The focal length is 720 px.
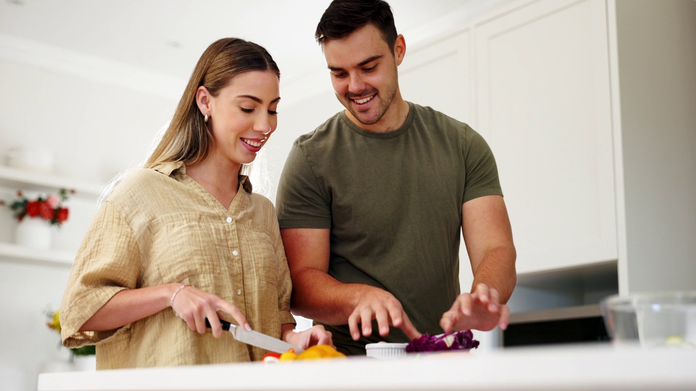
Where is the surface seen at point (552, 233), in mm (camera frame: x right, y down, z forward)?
(727, 134, 2541)

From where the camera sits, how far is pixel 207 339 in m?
1.21

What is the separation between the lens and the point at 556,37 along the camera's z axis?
105 inches

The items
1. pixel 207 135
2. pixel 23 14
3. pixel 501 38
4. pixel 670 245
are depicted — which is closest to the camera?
pixel 207 135

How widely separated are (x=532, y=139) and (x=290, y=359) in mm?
2025

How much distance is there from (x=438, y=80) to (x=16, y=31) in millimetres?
2320

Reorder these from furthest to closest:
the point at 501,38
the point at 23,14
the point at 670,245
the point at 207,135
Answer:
the point at 23,14 > the point at 501,38 > the point at 670,245 > the point at 207,135

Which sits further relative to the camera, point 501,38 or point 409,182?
point 501,38

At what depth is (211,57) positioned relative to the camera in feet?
4.87

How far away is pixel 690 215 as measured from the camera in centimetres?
251

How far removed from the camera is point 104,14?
3.58 meters

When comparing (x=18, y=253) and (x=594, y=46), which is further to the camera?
(x=18, y=253)

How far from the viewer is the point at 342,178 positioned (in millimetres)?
1604

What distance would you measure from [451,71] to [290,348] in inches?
88.5

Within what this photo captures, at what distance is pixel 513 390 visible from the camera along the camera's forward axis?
496 millimetres

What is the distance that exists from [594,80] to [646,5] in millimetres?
356

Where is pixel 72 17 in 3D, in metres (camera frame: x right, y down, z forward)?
(-1.40, -0.91, 3.64)

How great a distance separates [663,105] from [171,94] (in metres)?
3.06

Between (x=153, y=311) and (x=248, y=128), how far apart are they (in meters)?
0.43

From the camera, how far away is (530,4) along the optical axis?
109 inches

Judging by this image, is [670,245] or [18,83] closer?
[670,245]

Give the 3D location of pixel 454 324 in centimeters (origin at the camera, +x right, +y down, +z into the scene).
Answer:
(17, 20, 111)

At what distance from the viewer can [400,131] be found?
1664mm
